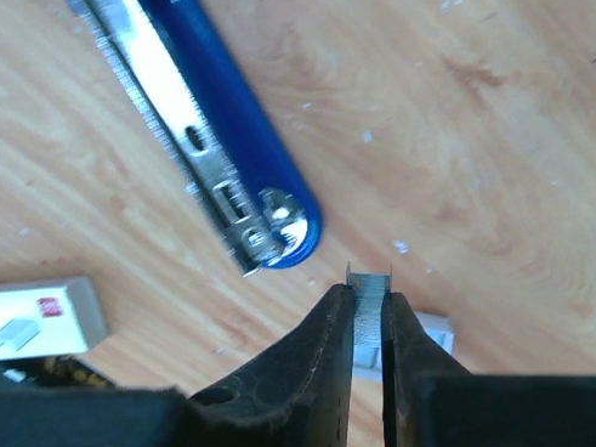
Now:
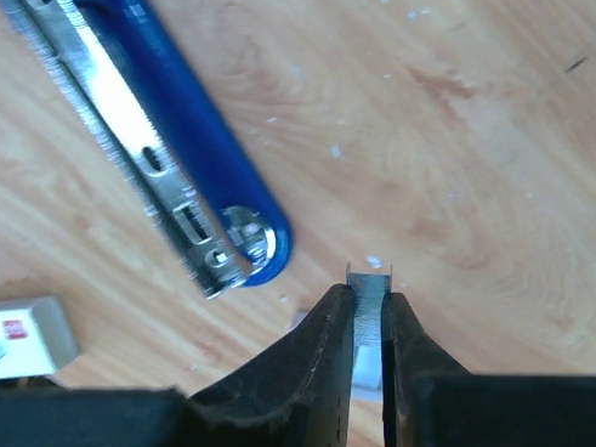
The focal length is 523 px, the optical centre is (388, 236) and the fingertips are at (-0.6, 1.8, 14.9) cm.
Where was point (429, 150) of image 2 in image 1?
[458, 137]
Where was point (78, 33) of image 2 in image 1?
[129, 14]
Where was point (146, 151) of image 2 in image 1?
[189, 130]
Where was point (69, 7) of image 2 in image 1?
out of view
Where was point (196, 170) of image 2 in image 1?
[233, 152]
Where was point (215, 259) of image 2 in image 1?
[250, 238]
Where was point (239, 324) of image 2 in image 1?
[266, 307]
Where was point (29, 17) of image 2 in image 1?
out of view
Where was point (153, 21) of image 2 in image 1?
[197, 7]
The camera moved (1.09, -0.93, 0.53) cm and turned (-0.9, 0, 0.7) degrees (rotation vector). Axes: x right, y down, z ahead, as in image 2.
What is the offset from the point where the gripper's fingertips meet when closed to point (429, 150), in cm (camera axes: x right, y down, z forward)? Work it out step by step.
Match in image 1: (458, 137)
Lens distortion: small
Corrected for the turn = (458, 137) rotated by (0.9, 0, -0.7) degrees = (457, 128)
Shift in x = 457 - 429 = 28 px
Pixels from centre = 457 - 388 = 69 px
Depth = (focal length × move right - pixels from centre × move ahead) / shift = (523 × 1.09 - 69 × 0.53) / 28 = (570.07 - 36.57) / 28 = 533.5 / 28 = 19.1 cm
Right of the camera = (x - centre x) × depth / focal length = (429 - 388) × 19.1 / 523 = 1.5 cm
Down from the camera = (y - centre y) × depth / focal length = (150 - 236) × 19.1 / 523 = -3.1 cm
From the fingertips = (right, down, depth) - fingertips = (1.5, -3.1, 19.1) - (-0.6, 1.8, 14.9) = (2.1, -4.9, 4.2) cm
Would closing now pinch that exact spot? no
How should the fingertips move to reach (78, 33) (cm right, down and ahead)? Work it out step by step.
Match in image 1: (129, 14)
Lens distortion: small
Corrected for the turn = (129, 14) rotated by (0.9, 0, -0.7) degrees = (124, 7)
Shift in x = 124 - 78 = 46 px
Pixels from centre = 124 - 388 = -264 px
Depth = (focal length × move right - pixels from centre × move ahead) / shift = (523 × 1.09 - (-264) × 0.53) / 46 = (570.07 - (-139.92)) / 46 = 709.99 / 46 = 15.4 cm
Right of the camera = (x - centre x) × depth / focal length = (78 - 388) × 15.4 / 523 = -9.1 cm
Down from the camera = (y - centre y) × depth / focal length = (33 - 236) × 15.4 / 523 = -6.0 cm
From the fingertips = (right, down, depth) - fingertips = (-9.1, -6.0, 15.4) - (-0.6, 1.8, 14.9) = (-8.5, -7.8, 0.5) cm
Would closing now pinch that exact spot? no
